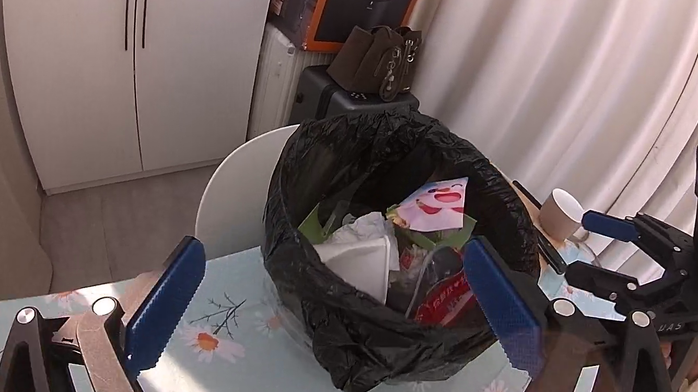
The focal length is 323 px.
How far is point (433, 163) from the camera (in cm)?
35.3
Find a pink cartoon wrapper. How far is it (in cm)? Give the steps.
Pixel: (438, 209)
Endpoints: (394, 210), (464, 203)
Apparent size = sqrt((464 - 394)^2 + (210 - 203)^2) = 70 px
Actual size ≈ 7.0 cm
Distance from the camera = focal length * actual size / apparent size = 323 * 7.0 / 70 = 32.3 cm
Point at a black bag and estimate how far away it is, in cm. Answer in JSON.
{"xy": [334, 311], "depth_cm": 16.5}
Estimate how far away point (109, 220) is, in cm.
105.0
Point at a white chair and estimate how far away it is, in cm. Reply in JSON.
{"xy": [235, 186], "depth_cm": 41.0}
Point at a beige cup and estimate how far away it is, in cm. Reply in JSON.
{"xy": [561, 214], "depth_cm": 49.4}
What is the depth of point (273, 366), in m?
0.266
